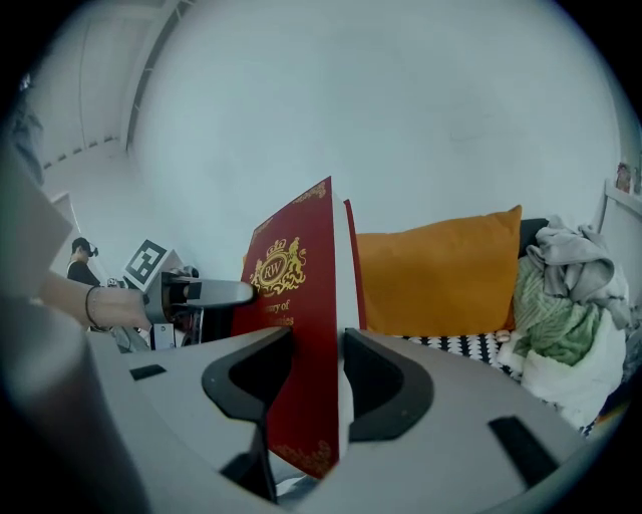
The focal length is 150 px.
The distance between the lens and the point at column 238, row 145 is 559 mm.
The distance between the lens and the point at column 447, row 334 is 371 mm.
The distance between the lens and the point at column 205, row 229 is 1010 mm.
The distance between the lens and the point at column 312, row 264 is 126 mm.
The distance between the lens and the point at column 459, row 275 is 294 mm.
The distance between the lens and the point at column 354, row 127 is 395 mm.
